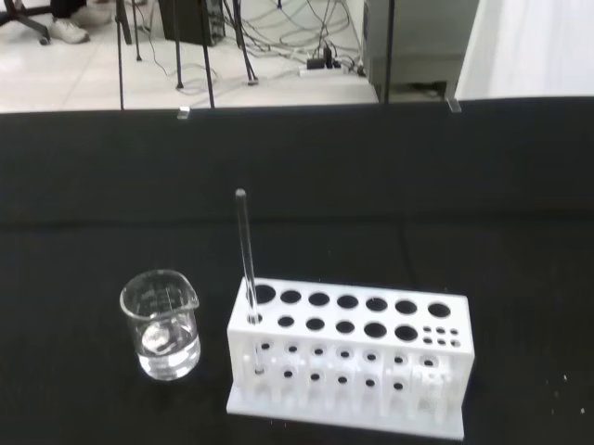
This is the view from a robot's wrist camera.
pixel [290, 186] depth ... 85.9 centimetres.
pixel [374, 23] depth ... 236.9 centimetres.
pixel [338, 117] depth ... 102.2 centimetres.
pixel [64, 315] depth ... 66.8 centimetres.
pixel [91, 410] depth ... 57.1 centimetres.
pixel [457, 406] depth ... 54.4 centimetres.
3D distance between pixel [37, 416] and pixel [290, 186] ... 45.6 centimetres.
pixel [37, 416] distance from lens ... 56.6 centimetres.
